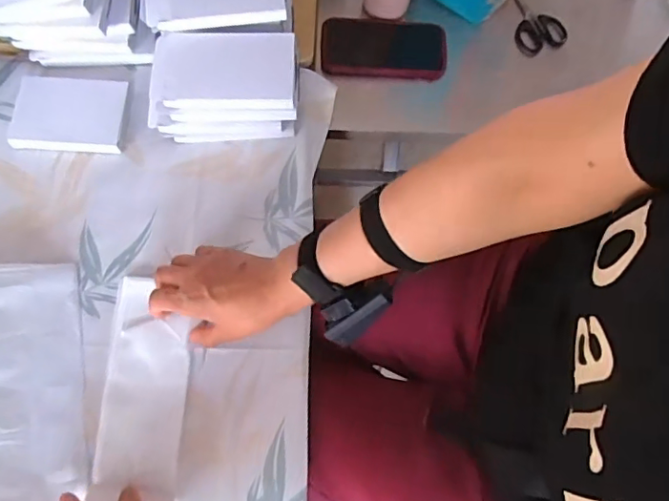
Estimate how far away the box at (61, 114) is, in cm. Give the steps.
Edges: (12, 110), (125, 117)
Physical size ≈ 13.2 cm
Size in pixels = √((125 − 12)² + (117 − 110)²) = 113 px
Focal length ≈ 540 px
Depth = focal length × physical size ÷ size in pixels = 540 × 13.2 ÷ 113 = 63.1 cm
